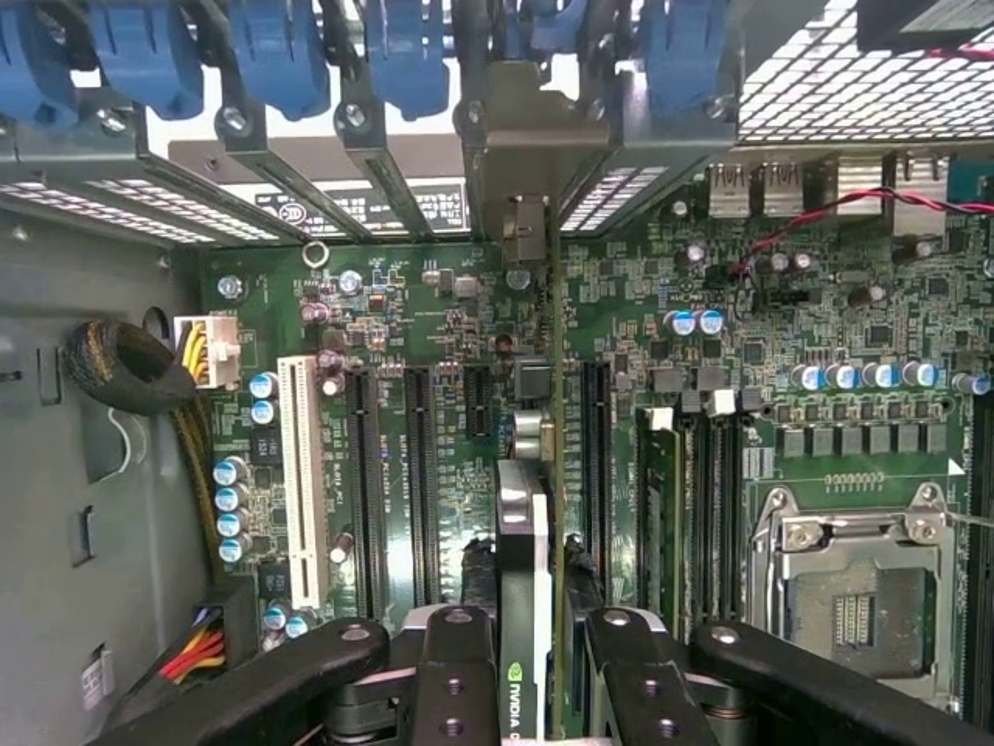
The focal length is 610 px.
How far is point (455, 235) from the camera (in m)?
0.206
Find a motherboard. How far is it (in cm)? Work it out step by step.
Pixel: (768, 423)
Edges: (211, 398), (970, 465)
Size in pixels = √((970 − 211)² + (465 − 398)²) = 762 px
Actual size ≈ 27.6 cm
Distance = focal length × actual size ÷ size in pixels = 610 × 27.6 ÷ 762 = 22.1 cm
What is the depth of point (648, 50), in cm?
9.2
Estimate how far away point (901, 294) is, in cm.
21.7
